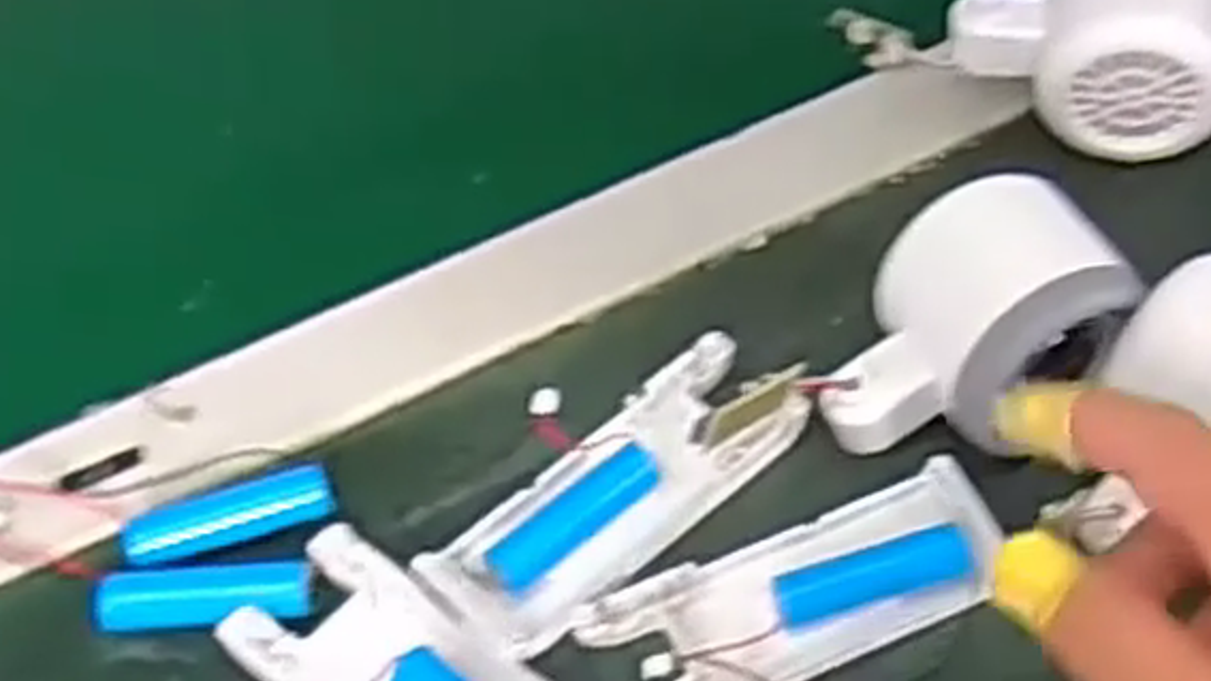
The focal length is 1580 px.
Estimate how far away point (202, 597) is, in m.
0.394
